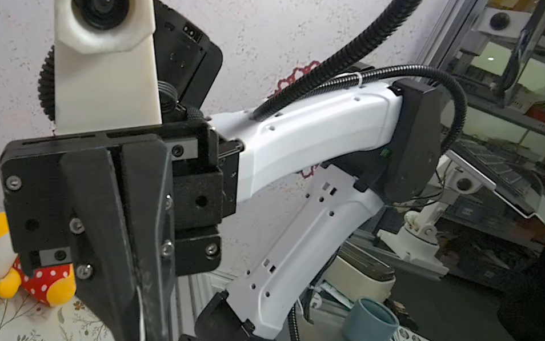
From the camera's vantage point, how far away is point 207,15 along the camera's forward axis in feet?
2.05

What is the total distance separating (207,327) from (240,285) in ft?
0.23

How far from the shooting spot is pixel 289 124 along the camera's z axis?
1.022 ft

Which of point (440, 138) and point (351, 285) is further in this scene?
point (351, 285)

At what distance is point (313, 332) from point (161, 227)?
726 millimetres

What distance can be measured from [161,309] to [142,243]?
0.02 metres

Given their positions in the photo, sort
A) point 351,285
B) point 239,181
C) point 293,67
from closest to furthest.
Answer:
point 239,181 → point 293,67 → point 351,285

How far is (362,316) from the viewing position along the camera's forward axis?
0.81m

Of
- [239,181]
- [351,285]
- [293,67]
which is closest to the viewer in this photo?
[239,181]

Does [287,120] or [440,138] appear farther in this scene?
[440,138]

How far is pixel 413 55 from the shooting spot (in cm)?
73.4

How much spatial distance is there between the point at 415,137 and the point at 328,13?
0.35m

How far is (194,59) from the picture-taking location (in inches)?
9.03

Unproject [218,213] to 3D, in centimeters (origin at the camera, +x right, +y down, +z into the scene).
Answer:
(-2.6, 1.9, 17.9)

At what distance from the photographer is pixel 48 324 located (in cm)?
46.7

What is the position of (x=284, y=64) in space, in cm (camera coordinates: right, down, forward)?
(1.3, -16.9, 68.6)

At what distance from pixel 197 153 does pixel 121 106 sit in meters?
0.04

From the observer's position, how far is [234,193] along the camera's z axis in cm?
25.5

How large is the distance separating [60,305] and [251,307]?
0.975 ft

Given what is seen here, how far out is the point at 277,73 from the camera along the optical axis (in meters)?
0.69

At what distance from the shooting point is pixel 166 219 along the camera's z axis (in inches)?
5.06

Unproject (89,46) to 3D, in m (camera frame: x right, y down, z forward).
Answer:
(-0.064, -0.042, 0.124)
